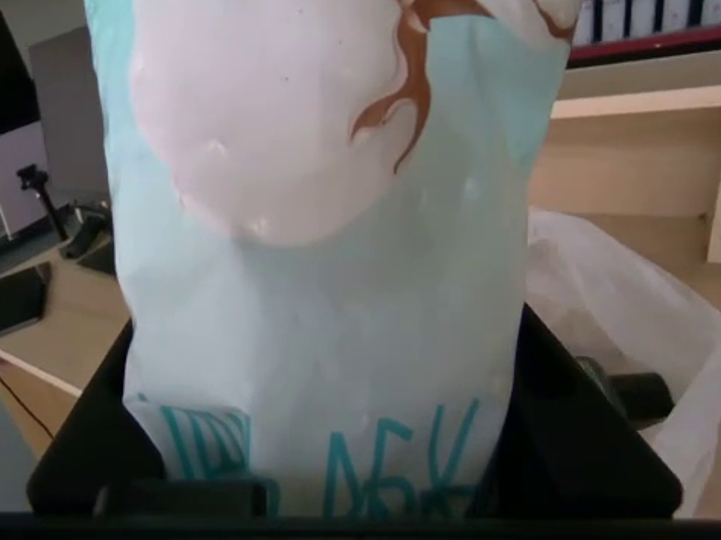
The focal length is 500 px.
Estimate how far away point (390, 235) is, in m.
0.062
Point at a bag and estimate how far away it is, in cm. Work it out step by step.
Pixel: (633, 320)
Edges: (559, 213), (717, 440)
Size in the image = √((717 − 559)² + (440 − 213)²) = 277 px
True size ≈ 17.4 cm
Distance = focal length × true size / size in the image = 500 × 17.4 / 277 = 31.4 cm
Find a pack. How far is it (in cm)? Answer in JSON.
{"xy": [321, 251], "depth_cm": 6.1}
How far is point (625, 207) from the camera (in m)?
0.575
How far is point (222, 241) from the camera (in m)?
0.062
